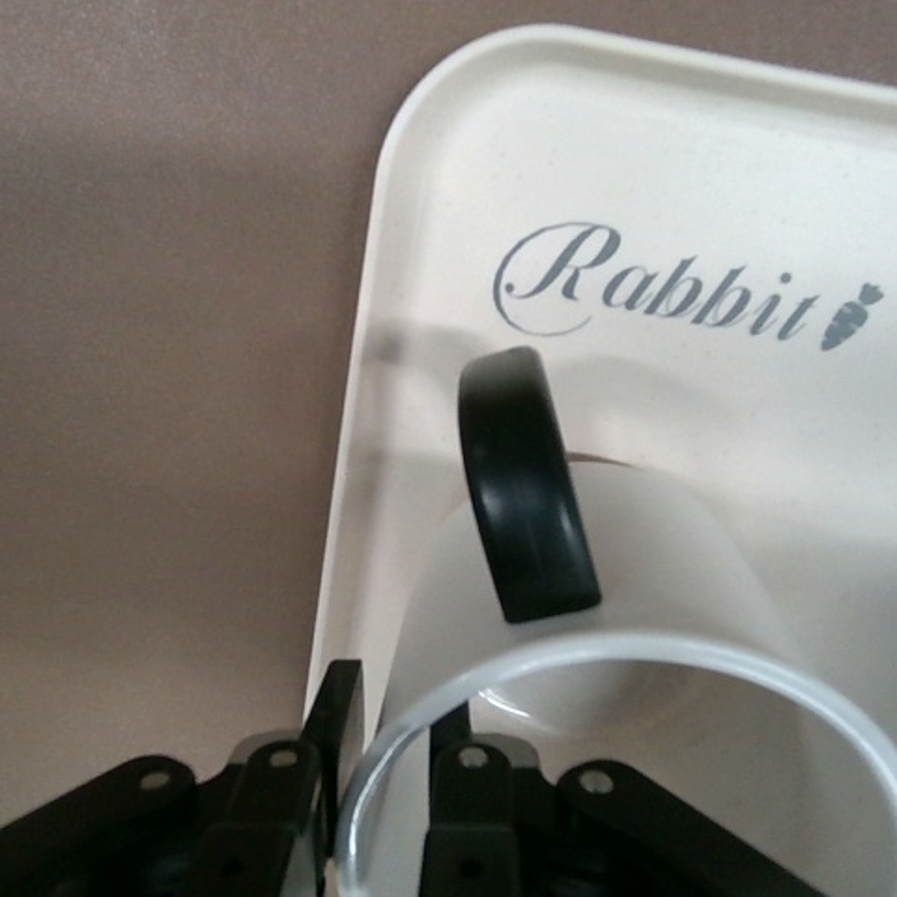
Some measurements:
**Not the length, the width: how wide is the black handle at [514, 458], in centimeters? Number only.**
1.6

